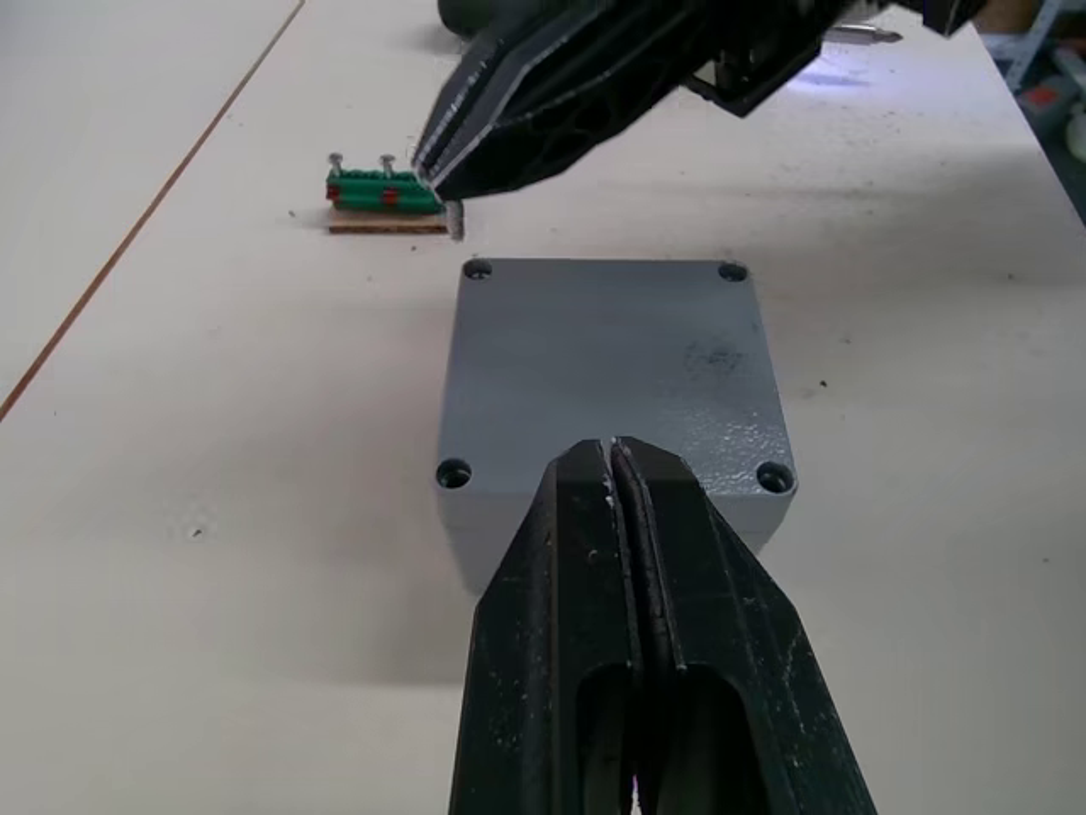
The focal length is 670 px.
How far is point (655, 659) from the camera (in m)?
0.060
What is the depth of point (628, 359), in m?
0.152
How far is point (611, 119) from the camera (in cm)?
13.2
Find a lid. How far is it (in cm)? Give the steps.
Pixel: (608, 364)
Edge pixels: (446, 375), (773, 380)
Apparent span = √((773 − 446)² + (380 − 375)²) = 327 px
Actual span ≈ 7.4 cm
Depth = focal length × actual span ÷ apparent span = 670 × 7.4 ÷ 327 = 15.2 cm
